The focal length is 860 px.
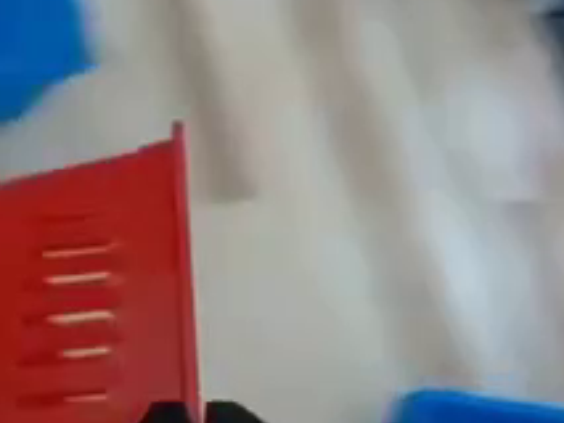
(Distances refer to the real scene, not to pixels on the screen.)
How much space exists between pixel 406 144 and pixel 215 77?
110mm

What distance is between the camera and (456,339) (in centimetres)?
43.6

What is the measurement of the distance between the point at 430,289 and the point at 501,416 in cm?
9.8

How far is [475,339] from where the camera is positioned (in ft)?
1.448

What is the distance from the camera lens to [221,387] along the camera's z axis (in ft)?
1.188

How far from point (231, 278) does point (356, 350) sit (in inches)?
2.65

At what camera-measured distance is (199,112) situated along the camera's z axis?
42.1cm

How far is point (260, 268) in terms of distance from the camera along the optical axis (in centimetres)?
39.8

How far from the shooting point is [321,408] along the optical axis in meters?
0.382

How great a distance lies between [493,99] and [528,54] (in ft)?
0.164

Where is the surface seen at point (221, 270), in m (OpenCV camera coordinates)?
(-0.028, 0.027, 0.387)

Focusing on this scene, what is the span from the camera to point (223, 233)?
1.301ft

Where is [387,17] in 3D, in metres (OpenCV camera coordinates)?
(0.056, -0.108, 0.514)

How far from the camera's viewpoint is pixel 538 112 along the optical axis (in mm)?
539

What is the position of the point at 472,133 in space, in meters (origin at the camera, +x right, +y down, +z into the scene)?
(0.101, -0.041, 0.506)

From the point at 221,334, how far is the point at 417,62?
21.6 cm

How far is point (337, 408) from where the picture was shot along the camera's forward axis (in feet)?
1.265

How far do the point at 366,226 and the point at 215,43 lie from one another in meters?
0.119
